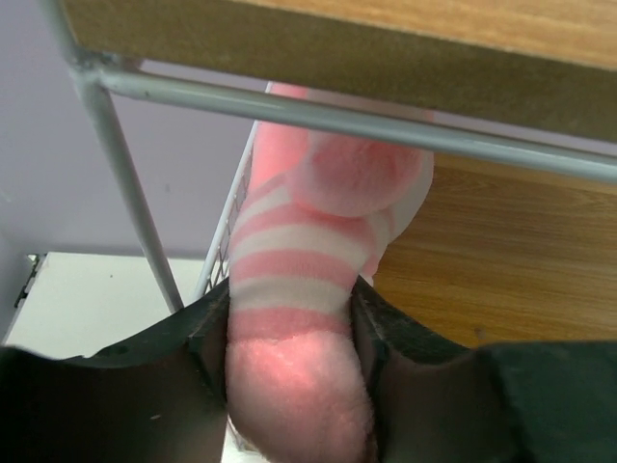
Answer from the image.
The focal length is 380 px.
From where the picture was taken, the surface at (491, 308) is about 207 mm away.
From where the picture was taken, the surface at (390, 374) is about 72 mm away.
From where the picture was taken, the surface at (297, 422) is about 87 mm away.
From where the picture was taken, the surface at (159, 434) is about 68 mm away.
